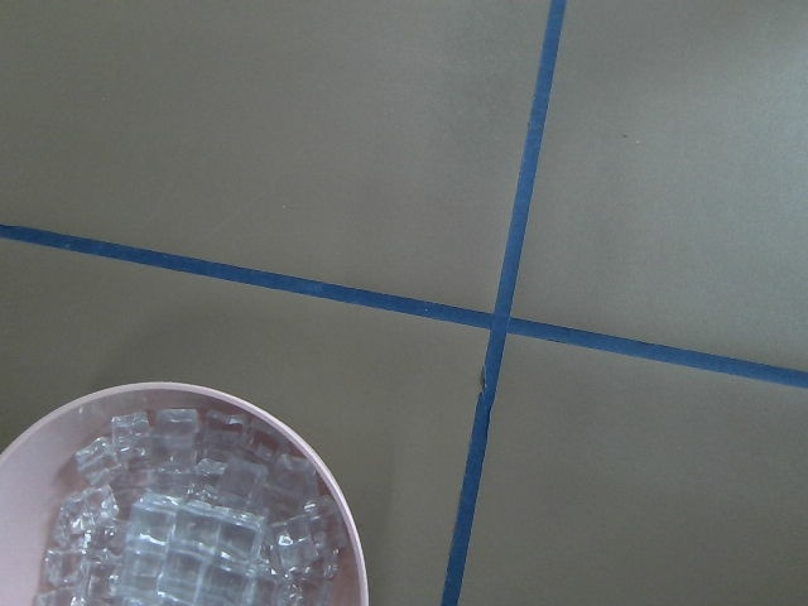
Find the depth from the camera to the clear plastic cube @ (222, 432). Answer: roughly 32.8cm
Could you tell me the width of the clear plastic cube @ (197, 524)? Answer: roughly 2.3cm
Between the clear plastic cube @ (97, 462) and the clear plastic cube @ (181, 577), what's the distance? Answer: roughly 7.7cm
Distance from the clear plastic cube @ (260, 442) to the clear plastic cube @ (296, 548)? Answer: roughly 5.9cm
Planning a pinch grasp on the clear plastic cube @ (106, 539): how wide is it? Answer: roughly 2.1cm
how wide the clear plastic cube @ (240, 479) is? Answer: roughly 2.1cm
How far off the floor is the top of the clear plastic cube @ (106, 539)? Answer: roughly 5.0cm
